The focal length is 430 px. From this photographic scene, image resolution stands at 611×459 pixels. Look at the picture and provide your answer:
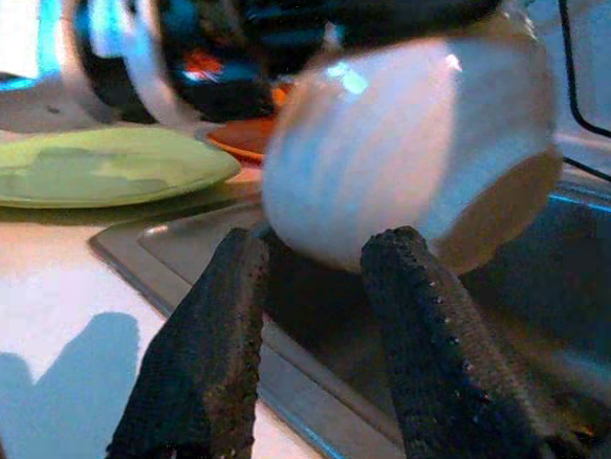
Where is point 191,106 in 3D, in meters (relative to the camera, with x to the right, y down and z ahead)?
(-0.046, -0.049, 0.165)

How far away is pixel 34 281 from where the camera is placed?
0.207 m

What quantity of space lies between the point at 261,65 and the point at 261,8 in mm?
21

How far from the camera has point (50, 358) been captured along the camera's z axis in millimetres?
159

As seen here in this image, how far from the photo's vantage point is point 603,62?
0.415 metres

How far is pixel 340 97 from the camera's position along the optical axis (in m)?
0.165

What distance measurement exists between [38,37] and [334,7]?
113 millimetres

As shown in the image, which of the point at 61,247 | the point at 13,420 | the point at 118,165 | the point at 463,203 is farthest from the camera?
the point at 118,165

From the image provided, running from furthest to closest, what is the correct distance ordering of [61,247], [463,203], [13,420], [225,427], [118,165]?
[118,165] > [61,247] > [463,203] > [13,420] > [225,427]

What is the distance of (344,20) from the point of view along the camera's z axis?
5.83 inches

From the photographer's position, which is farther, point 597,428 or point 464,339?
point 597,428

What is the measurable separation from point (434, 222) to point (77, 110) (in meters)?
0.152

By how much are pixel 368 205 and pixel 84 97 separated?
0.122 m

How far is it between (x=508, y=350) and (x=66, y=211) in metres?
0.294

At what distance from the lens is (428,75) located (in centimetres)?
15.5

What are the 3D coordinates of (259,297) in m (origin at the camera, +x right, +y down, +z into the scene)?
(-0.009, 0.013, 0.083)

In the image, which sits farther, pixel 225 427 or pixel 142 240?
pixel 142 240

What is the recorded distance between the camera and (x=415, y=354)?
7.4cm

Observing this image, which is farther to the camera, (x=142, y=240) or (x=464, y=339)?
(x=142, y=240)

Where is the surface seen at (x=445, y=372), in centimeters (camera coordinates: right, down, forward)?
(2.1, 2.2, 6.5)

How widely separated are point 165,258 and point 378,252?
6.41 inches

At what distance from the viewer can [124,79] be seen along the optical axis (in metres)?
0.160

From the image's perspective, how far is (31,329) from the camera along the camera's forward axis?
0.174 meters
